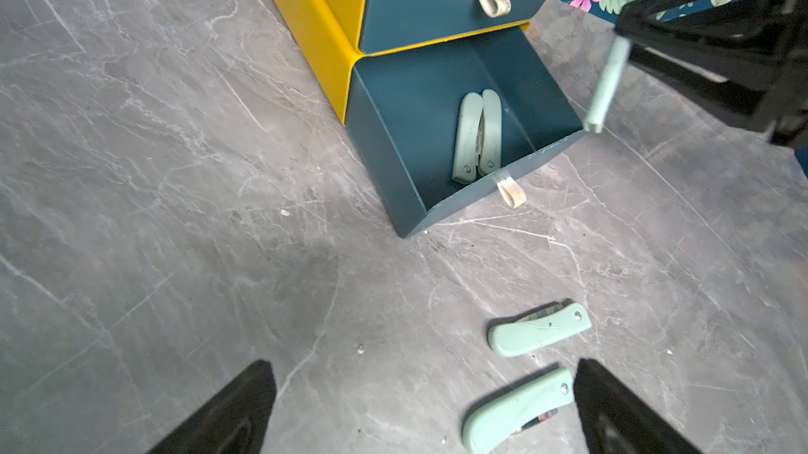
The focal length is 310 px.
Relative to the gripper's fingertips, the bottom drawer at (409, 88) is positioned 20 mm left, 41 mm up and 256 mm forward.
